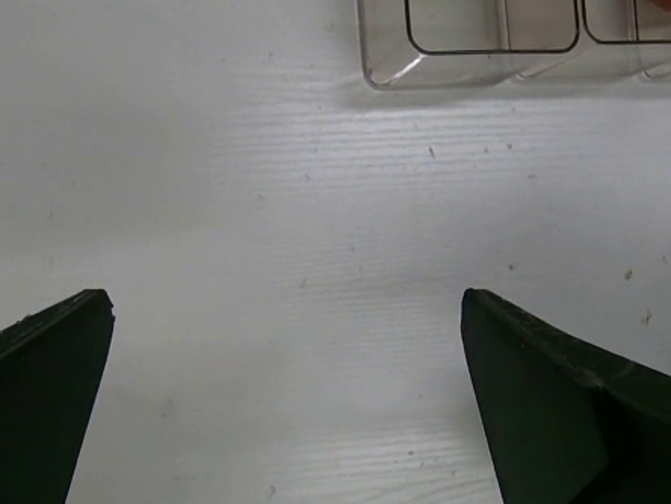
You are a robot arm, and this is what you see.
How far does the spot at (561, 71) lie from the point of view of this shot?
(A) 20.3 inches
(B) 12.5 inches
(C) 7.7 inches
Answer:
(B)
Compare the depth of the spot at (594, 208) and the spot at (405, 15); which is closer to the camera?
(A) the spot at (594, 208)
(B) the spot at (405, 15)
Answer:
(B)
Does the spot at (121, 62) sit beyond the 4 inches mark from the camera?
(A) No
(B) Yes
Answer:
(B)
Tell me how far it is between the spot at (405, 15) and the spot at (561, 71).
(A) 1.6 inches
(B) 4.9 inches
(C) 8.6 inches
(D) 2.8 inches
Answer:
(B)
